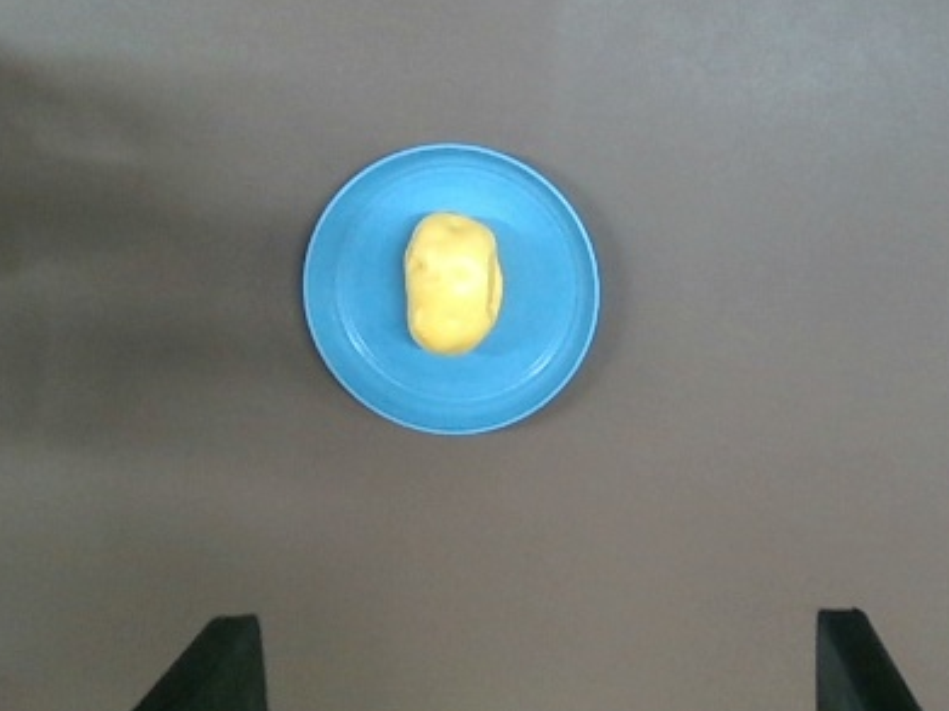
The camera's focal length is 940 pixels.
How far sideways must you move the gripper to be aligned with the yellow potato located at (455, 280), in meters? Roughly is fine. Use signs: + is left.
+0.08
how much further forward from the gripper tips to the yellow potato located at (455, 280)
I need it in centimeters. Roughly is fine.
44
